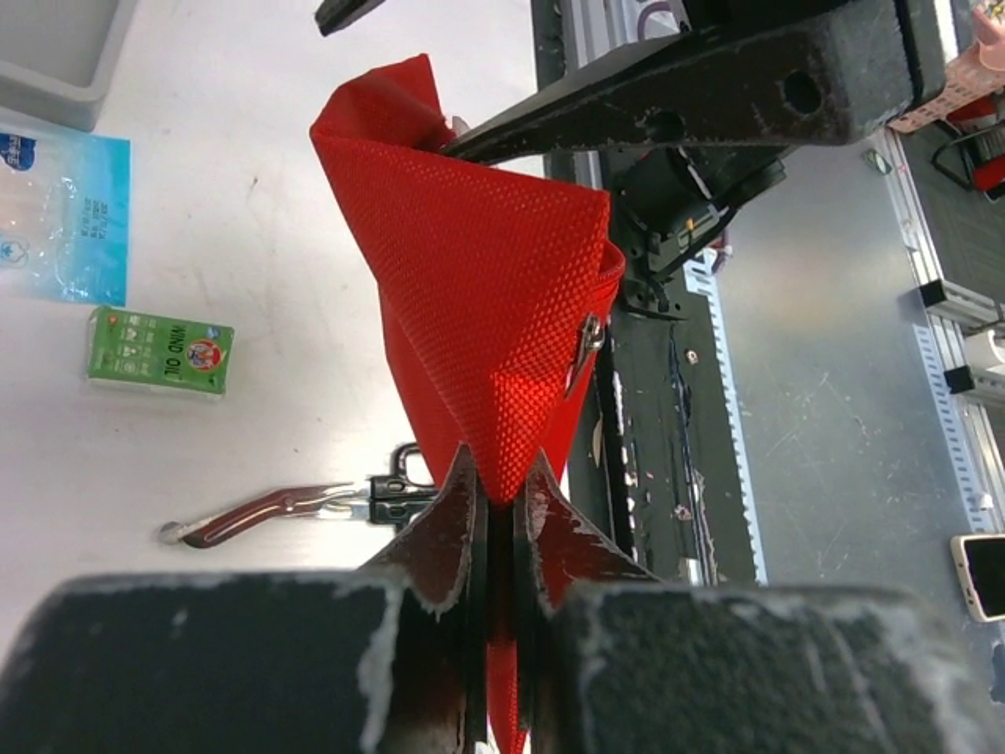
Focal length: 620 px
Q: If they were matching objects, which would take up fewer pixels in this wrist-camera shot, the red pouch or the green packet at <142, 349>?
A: the green packet
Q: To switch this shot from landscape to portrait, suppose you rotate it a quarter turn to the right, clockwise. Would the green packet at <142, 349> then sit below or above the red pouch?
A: above
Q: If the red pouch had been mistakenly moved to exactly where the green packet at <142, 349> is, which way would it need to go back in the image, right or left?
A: right
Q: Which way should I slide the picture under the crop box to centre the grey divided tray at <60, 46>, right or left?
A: right
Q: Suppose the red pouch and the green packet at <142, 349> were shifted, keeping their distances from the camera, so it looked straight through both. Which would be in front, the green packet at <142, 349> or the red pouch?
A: the red pouch
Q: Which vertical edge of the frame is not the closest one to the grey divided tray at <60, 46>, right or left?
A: right
